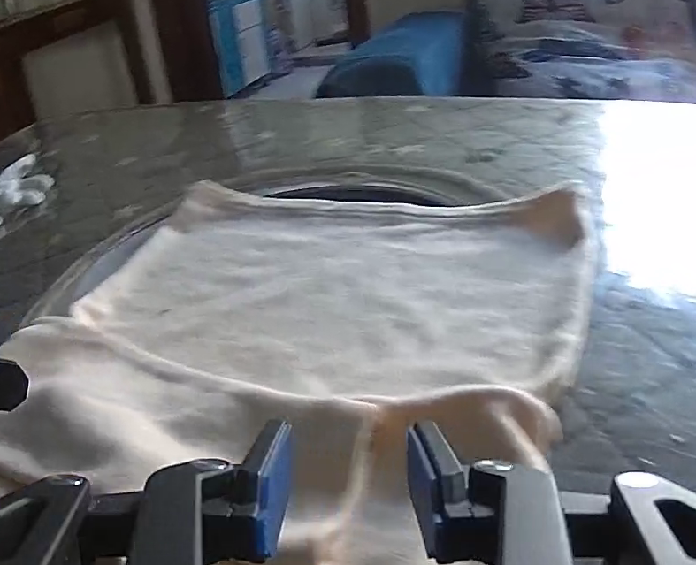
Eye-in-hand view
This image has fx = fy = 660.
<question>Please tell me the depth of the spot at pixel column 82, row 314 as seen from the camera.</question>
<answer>About 13.9 inches</answer>
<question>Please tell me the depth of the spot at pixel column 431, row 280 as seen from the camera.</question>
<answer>About 13.9 inches</answer>
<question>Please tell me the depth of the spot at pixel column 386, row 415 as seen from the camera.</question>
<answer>About 9.3 inches</answer>
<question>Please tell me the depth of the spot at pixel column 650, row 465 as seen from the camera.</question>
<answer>About 8.6 inches</answer>
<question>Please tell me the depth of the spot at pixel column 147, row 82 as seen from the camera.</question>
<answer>About 97.9 inches</answer>
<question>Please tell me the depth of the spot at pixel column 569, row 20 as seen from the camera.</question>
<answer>About 63.5 inches</answer>
